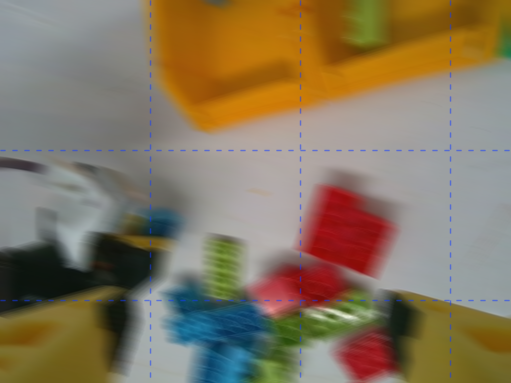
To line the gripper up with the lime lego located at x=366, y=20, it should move 3.2 inches to the right and 3.2 inches up.
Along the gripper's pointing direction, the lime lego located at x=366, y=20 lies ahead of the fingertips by 7.8 inches.
